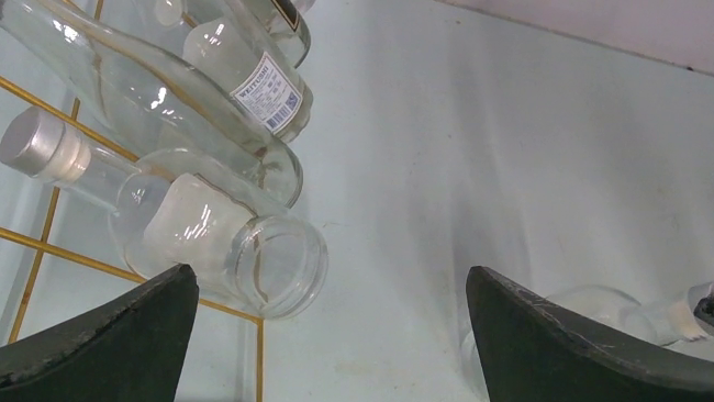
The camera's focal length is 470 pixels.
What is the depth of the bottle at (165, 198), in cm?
30.0
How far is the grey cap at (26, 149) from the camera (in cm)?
22.4
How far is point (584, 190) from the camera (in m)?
0.608
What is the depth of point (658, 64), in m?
0.791
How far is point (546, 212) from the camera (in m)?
0.574
